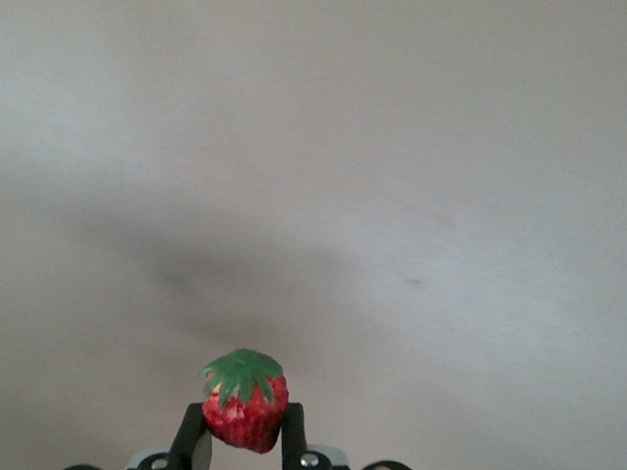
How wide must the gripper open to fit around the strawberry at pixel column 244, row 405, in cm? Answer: 2.8 cm.
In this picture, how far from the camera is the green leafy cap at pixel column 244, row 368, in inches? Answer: 5.8 in.
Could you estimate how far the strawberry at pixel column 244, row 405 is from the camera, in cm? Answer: 13.7 cm.
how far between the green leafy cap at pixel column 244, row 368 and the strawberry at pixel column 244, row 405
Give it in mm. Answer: 14 mm.
